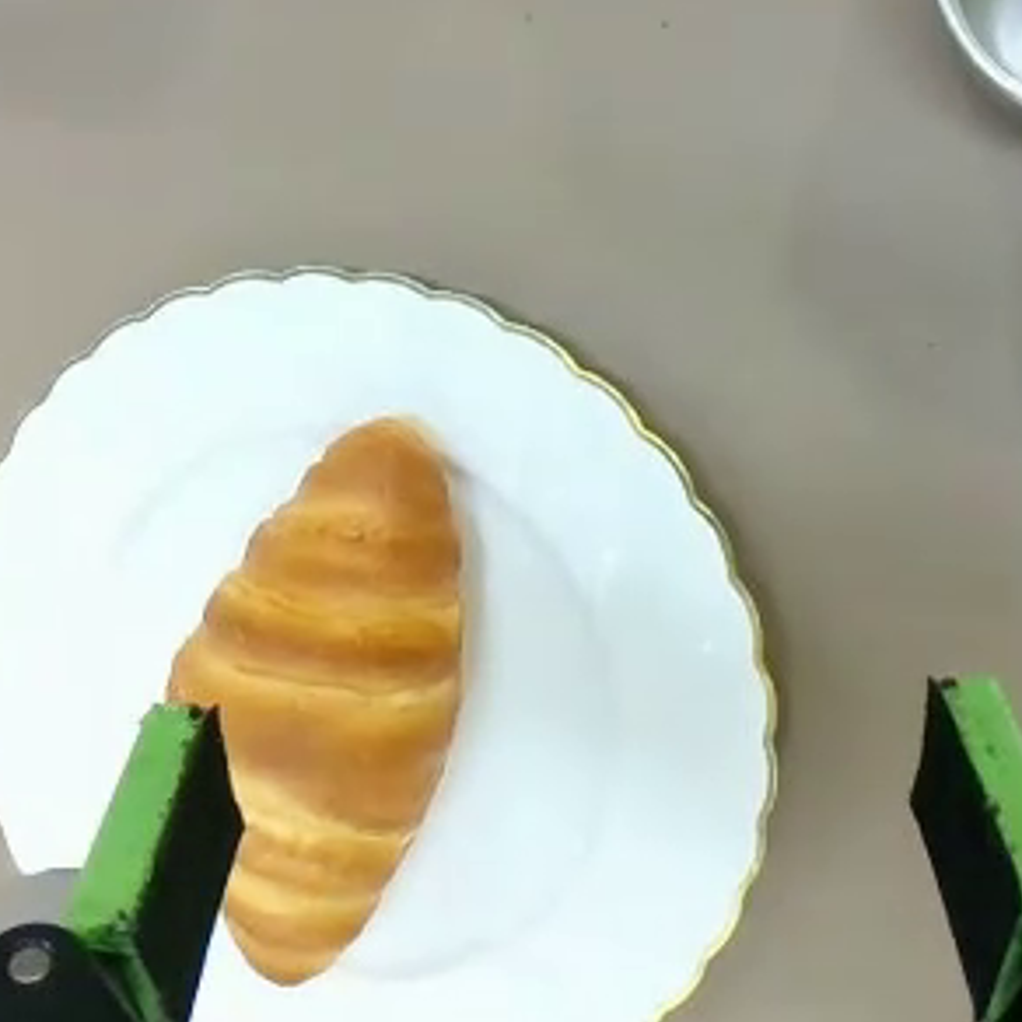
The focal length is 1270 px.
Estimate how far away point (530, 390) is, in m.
0.278
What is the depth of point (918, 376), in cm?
26.9
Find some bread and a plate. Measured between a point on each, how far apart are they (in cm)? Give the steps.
Bread: pixel (323, 691), depth ~ 27.4 cm
Plate: pixel (579, 628), depth ~ 28.0 cm
Offset across the image ~ 5.9 cm
Depth offset = 28.0 - 27.4 = 0.6 cm
Straight-line distance = sqrt(offset across the image**2 + depth offset**2) = sqrt(5.9**2 + 0.6**2) = 5.9 cm
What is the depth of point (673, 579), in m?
0.270
